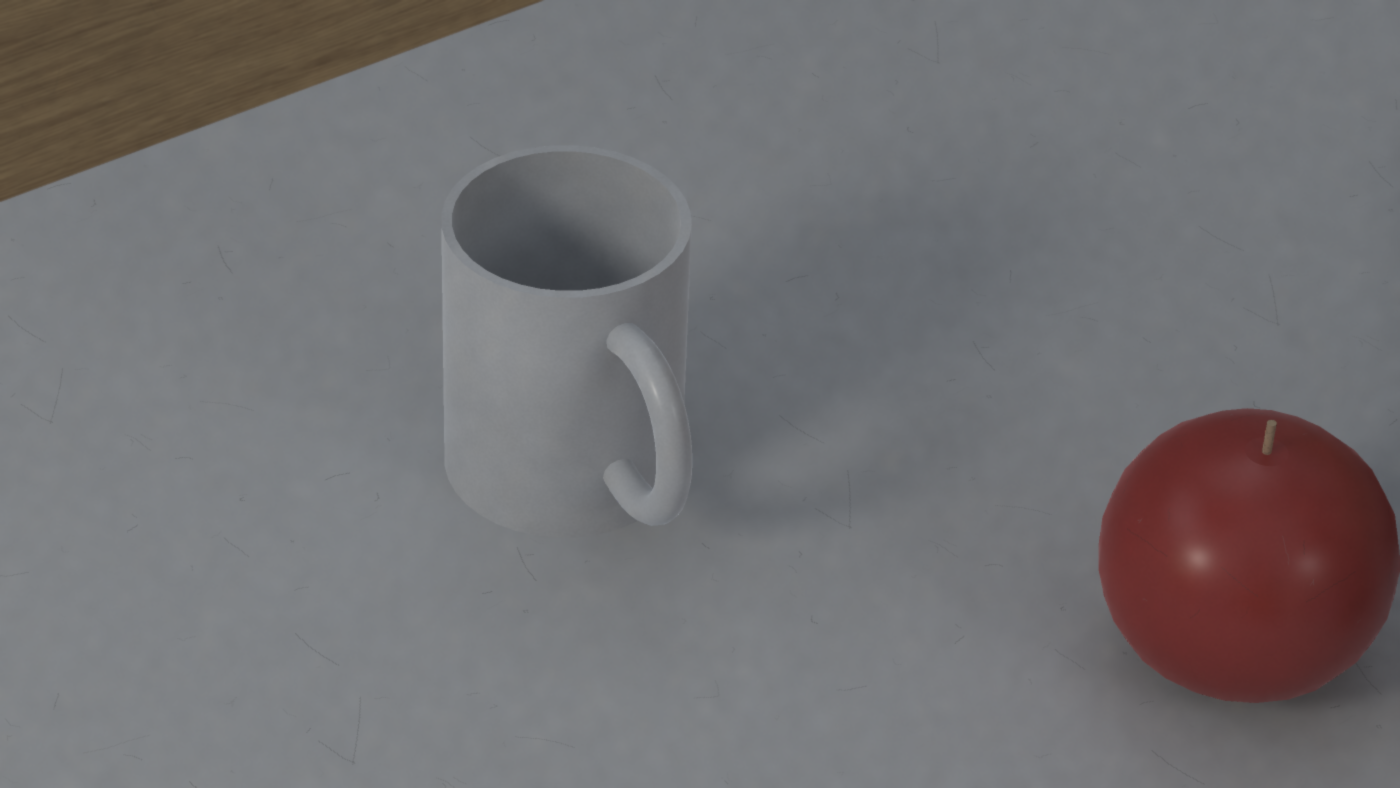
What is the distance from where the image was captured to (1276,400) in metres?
1.12

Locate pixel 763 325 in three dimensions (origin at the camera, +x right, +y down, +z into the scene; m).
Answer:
(0.020, -0.021, 1.138)

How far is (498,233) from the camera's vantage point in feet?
3.50

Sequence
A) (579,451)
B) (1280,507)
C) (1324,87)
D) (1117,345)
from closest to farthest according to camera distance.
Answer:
(1280,507) < (579,451) < (1117,345) < (1324,87)

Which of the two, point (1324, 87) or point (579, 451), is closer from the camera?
point (579, 451)

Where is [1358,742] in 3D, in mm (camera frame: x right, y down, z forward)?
(180, 96, 1009)

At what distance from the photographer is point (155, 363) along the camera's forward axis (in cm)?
111.4

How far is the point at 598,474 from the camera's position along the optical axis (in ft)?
3.44

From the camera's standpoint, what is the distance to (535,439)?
1.04 meters

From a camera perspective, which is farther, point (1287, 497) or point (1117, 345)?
point (1117, 345)

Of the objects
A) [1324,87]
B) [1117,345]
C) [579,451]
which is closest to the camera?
[579,451]

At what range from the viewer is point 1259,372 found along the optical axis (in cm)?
112.9

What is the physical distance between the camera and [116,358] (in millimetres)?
1115

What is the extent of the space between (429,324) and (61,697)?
189mm

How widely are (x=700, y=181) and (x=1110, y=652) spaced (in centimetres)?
24.4

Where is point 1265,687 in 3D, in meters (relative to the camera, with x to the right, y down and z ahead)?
(0.152, 0.079, 0.987)

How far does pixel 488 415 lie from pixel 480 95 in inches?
8.44

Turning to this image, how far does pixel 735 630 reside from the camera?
3.392 ft

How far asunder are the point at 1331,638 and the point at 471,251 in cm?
26.9

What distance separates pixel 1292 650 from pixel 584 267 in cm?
24.2

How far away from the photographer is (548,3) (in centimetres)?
126.9

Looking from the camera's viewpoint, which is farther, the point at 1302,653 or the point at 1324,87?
the point at 1324,87

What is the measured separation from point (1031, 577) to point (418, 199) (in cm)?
25.2
